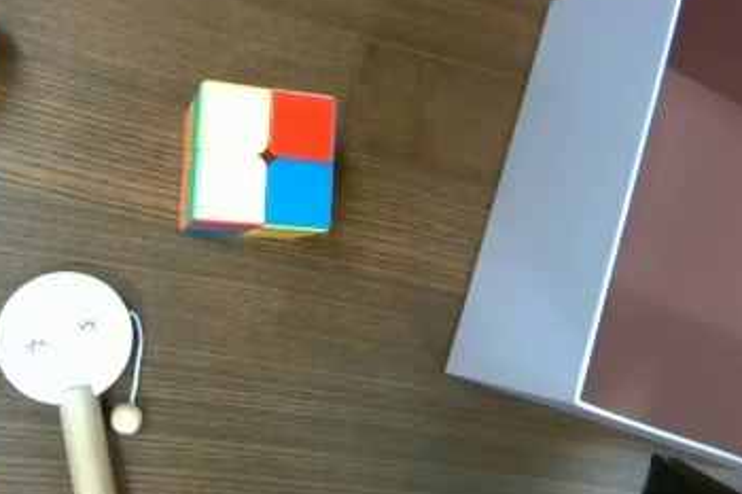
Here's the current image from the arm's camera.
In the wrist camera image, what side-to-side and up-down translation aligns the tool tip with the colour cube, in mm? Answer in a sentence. It needs 19 mm left and 2 mm up.
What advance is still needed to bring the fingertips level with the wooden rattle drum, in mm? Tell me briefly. Looks like 150 mm.
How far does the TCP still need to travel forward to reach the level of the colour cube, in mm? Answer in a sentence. I'd say 167 mm.
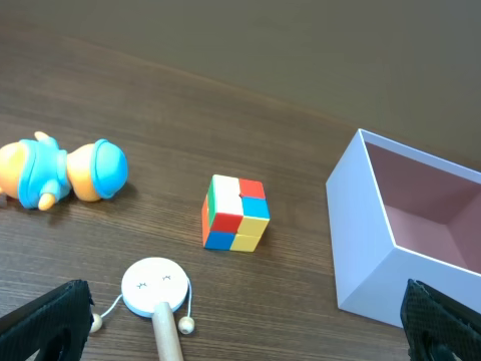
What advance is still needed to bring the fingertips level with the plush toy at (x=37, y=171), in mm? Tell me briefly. Looks like 170 mm.
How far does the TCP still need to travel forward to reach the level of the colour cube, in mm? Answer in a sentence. I'd say 168 mm.
